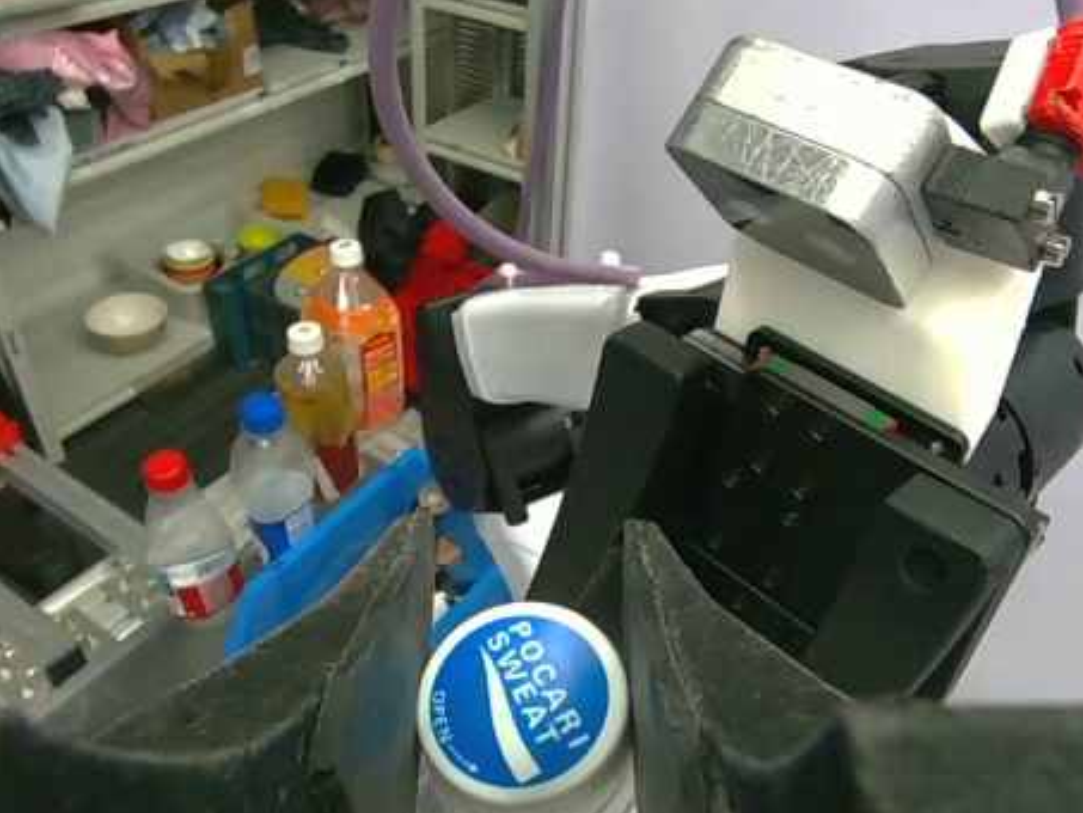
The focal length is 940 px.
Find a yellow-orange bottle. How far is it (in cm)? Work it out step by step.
Pixel: (347, 304)
Edge pixels: (330, 271), (400, 409)
Apparent size = √((400 − 330)² + (409 − 271)²) = 155 px
Real size ≈ 16.7 cm
Distance from the camera = focal length × real size ÷ apparent size = 940 × 16.7 ÷ 155 = 101.3 cm
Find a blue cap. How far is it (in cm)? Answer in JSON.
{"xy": [264, 417], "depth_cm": 68.6}
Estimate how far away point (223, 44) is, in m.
2.09
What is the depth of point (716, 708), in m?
0.07
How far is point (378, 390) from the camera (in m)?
0.98
